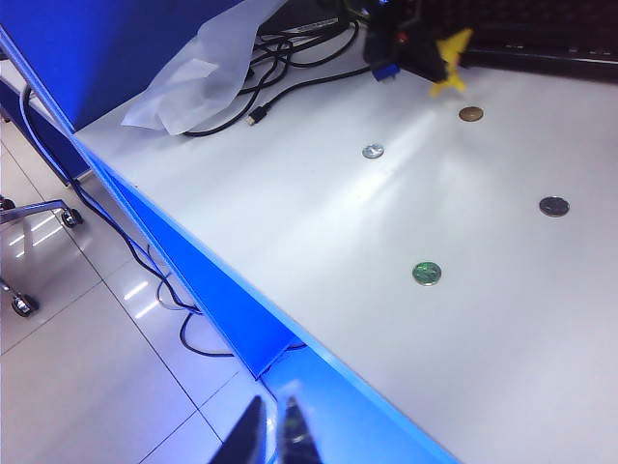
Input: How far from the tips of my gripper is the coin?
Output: 0.364 meters
